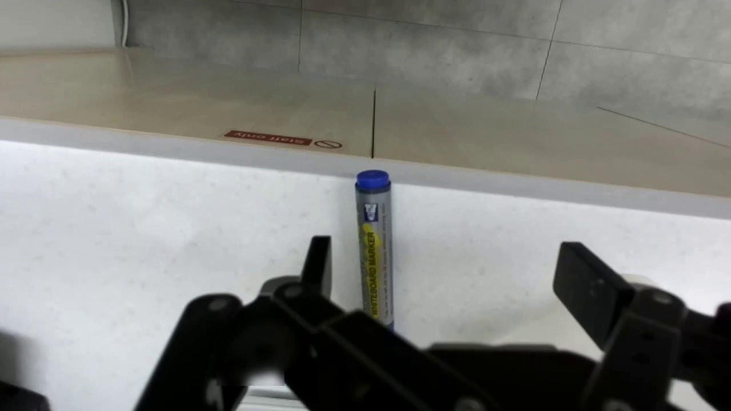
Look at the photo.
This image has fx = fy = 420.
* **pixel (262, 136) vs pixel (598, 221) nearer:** pixel (598, 221)
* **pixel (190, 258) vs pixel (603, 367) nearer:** pixel (603, 367)
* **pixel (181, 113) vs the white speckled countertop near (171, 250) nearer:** the white speckled countertop near (171, 250)
